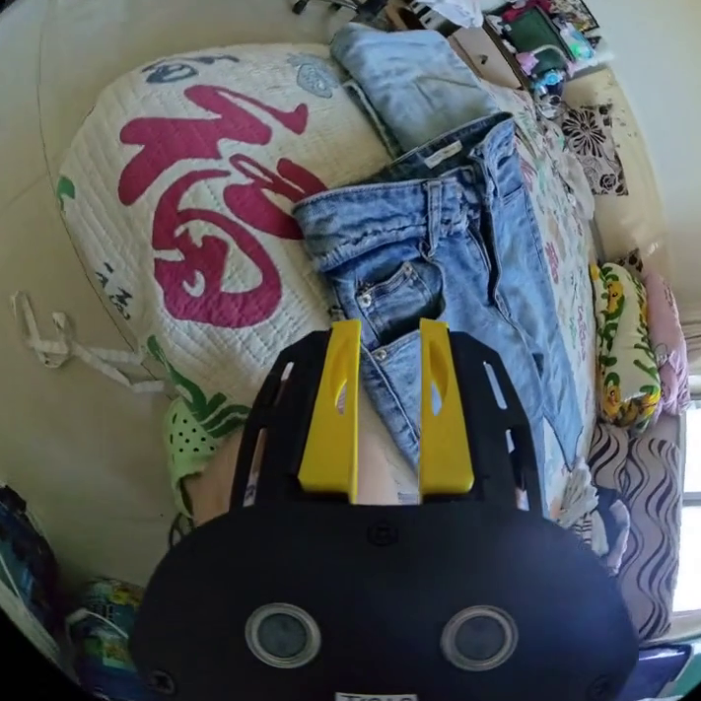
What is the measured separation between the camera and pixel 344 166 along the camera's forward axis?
214 millimetres

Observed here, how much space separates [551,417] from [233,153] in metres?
0.70

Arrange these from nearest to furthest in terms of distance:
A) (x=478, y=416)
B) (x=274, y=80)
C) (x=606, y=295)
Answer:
(x=478, y=416), (x=274, y=80), (x=606, y=295)

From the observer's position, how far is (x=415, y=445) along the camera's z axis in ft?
0.82

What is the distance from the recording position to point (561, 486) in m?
0.61

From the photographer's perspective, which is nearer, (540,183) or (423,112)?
(423,112)

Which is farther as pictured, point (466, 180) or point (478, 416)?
point (466, 180)

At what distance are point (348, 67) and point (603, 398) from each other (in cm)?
157.9

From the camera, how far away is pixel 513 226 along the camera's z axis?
37.5 cm

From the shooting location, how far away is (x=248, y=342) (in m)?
0.19

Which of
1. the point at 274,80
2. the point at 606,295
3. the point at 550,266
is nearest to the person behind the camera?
the point at 274,80

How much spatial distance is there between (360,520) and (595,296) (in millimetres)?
1588

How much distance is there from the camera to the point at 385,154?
249 mm

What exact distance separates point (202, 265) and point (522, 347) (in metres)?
0.38

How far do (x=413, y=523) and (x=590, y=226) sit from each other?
2088 millimetres

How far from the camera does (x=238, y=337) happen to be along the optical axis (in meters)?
0.19

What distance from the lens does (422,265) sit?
22.0 cm

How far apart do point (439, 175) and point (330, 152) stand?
0.356 feet

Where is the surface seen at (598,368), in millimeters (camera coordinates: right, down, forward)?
(1217, 133, 1014)

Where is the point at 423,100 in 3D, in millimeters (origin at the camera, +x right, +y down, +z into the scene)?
(77, -295, 232)

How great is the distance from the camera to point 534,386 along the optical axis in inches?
14.33

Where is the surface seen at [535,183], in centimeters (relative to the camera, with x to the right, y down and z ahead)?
(52.2, -46.9, 57.4)
